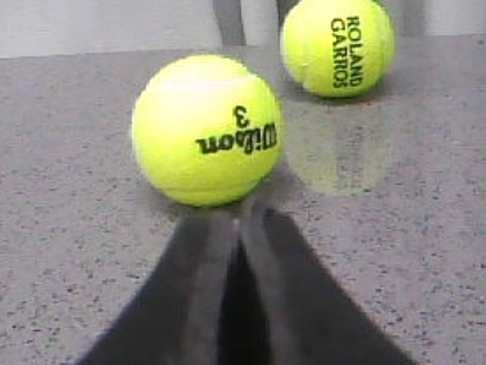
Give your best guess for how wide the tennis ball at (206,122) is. About 7 centimeters
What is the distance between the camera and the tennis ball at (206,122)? About 37 centimeters
